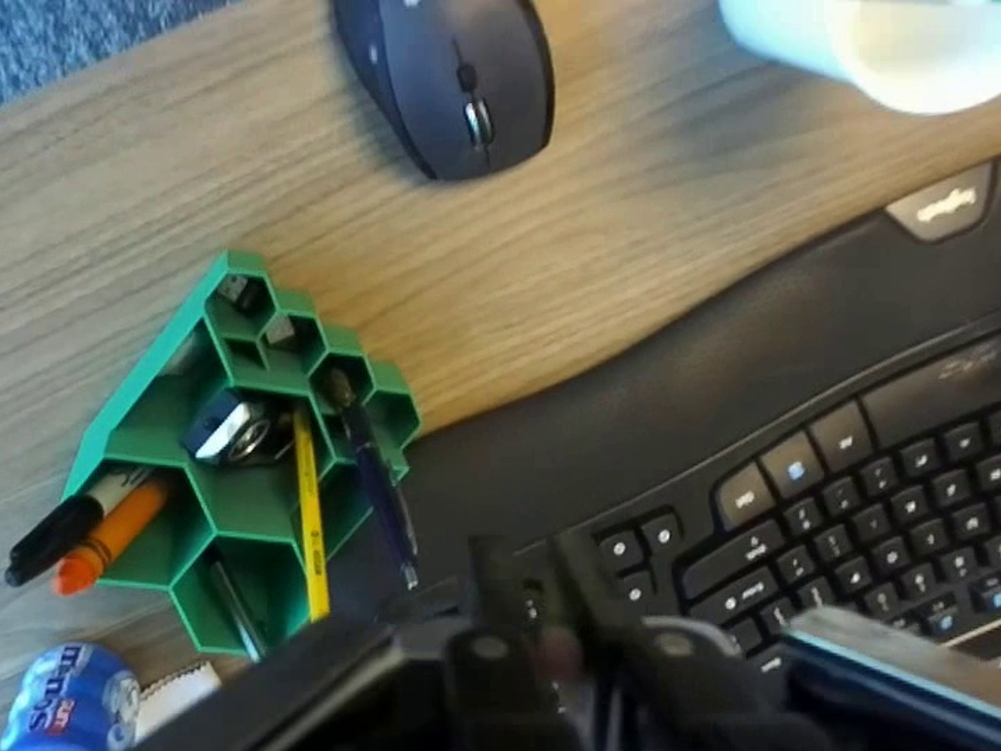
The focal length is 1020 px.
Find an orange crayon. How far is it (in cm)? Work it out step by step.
Pixel: (93, 555)
Endpoints: (58, 591), (168, 480)
Apparent size = √((168 − 58)² + (591 − 480)²) = 156 px
Actual size ≈ 6.2 cm
Depth = focal length × actual size ÷ apparent size = 1020 × 6.2 ÷ 156 = 40.5 cm
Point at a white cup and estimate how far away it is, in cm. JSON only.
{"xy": [934, 57], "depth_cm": 33.3}
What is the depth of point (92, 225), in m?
0.421
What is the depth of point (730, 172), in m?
0.433
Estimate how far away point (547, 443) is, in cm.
45.9
